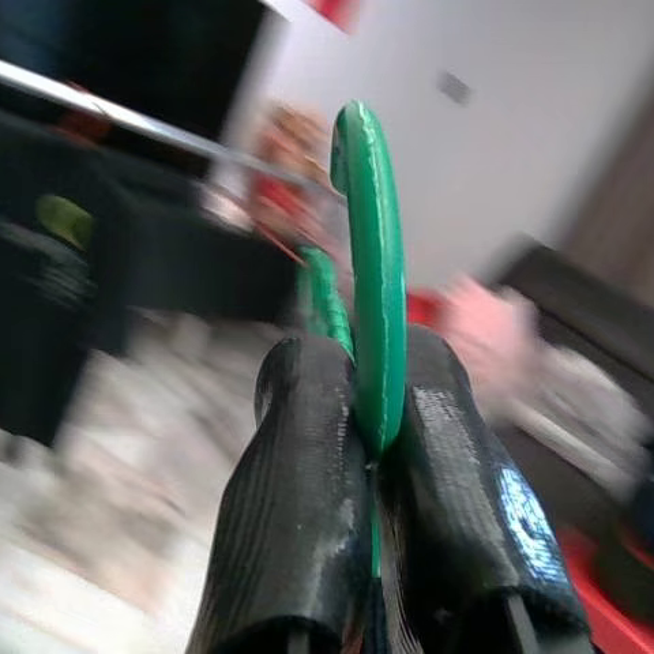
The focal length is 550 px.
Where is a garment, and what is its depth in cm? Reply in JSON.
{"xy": [51, 275], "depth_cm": 93.4}
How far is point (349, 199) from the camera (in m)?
0.069
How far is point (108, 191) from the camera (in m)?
0.887
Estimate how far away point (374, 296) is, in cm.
6.4
